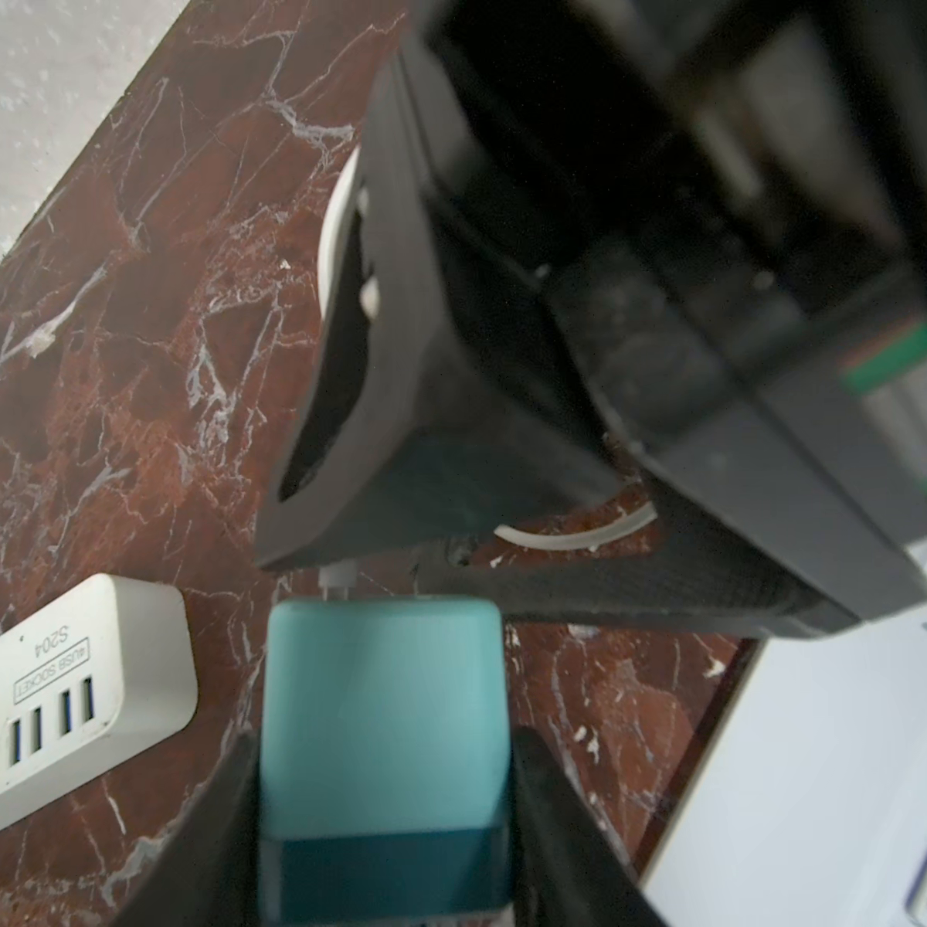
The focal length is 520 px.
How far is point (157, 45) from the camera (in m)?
0.368
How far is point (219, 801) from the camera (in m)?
0.076
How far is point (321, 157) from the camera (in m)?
0.252
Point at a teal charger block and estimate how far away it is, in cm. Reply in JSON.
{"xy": [385, 755], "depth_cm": 7.7}
